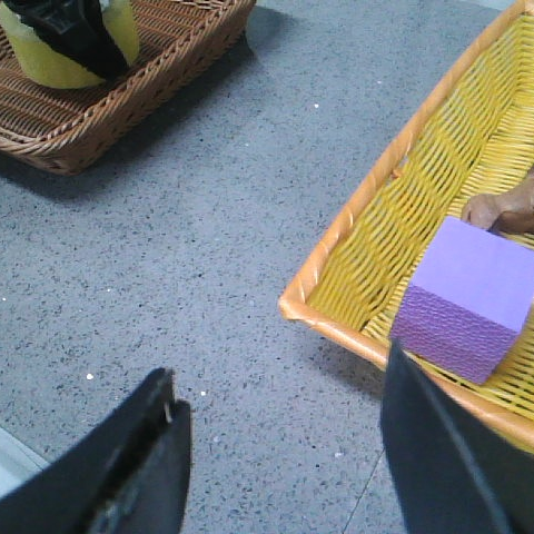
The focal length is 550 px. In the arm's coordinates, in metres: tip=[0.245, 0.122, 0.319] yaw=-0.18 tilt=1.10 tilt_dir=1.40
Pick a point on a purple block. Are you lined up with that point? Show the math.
Purple block: at (468, 297)
Going straight down, the gripper lands: below the image
Error right in the image ≈ 0.097 m
Error up in the image ≈ 0.122 m
Image right, in the arm's axes = (cos(yaw), sin(yaw)) = (cos(-0.18), sin(-0.18)) = (0.984, -0.179)
Image up, in the arm's axes = (-sin(yaw), cos(yaw)) = (0.179, 0.984)
Move = error right × image right + error up × image up = 0.097 × (0.984, -0.179) + 0.122 × (0.179, 0.984) = (0.117, 0.103) m
Target = tip + move = (0.245, 0.122) + (0.117, 0.103) = (0.362, 0.225) m
Distance to move = √(0.117² + 0.103²) = 0.156 m
Lined up (within 0.02 m)? 0.156 ≥ 0.02, so no
